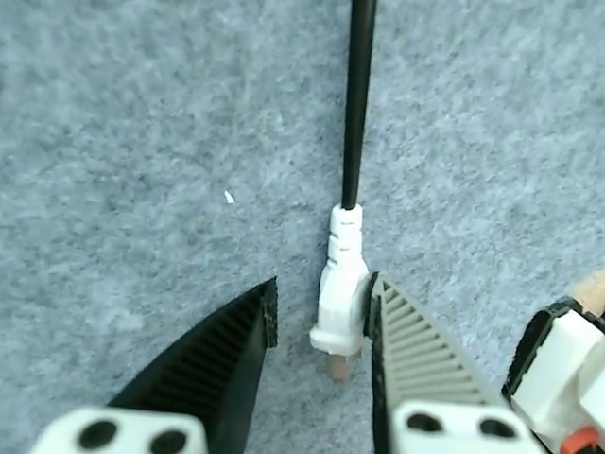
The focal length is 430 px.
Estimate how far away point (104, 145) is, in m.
0.089
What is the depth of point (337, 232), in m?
0.115
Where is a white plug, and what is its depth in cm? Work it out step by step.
Location: (337, 335)
Edges: (320, 290), (363, 294)
Apparent size = sqrt((363 - 320)^2 + (294 - 290)^2) = 43 px
Actual size: about 1.3 cm
Distance = focal length * actual size / apparent size = 430 * 1.3 / 43 = 13.0 cm
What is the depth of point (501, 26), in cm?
10.5
